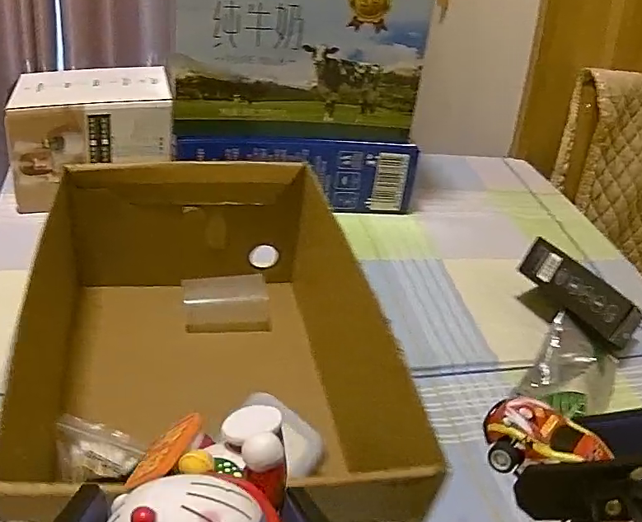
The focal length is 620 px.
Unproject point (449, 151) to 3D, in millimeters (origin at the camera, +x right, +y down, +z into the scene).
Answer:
(267, -226, 1231)

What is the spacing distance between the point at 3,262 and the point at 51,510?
409mm

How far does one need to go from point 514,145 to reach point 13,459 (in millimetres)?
911

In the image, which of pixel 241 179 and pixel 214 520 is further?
pixel 241 179

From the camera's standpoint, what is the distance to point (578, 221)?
0.831 metres

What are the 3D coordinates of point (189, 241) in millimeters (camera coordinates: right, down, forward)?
(-118, -19, 545)

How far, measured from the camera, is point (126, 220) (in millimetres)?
519

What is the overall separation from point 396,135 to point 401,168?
1.59 inches

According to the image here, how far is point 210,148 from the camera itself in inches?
25.97

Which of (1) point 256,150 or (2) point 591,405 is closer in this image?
(2) point 591,405

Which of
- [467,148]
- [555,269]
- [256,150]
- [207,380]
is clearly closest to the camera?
[207,380]

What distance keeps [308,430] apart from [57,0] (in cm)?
145.8

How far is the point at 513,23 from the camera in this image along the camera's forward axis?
3.094 ft

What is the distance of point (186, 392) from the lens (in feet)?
1.505

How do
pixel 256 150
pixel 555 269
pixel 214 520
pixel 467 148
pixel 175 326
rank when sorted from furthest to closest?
pixel 467 148, pixel 256 150, pixel 555 269, pixel 175 326, pixel 214 520

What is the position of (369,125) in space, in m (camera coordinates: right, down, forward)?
(0.058, -0.153, 0.688)

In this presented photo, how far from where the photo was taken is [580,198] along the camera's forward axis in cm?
96.4

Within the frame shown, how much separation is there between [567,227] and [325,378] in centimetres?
49.5

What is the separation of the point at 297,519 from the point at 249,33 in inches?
22.12

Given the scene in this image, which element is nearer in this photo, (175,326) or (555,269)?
(175,326)

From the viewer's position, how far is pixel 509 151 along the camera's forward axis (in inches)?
39.20

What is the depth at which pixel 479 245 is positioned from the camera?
2.380 feet

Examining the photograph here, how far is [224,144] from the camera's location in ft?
2.167
